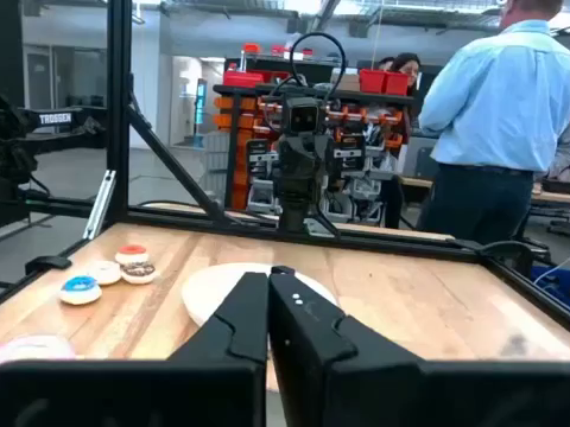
[INFO] the white plate at (207, 288) alignment move from the tool axis: left 0.039 meters / down 0.210 meters
[INFO] fingertip approach distance the white plate at (207, 288): 0.340 meters
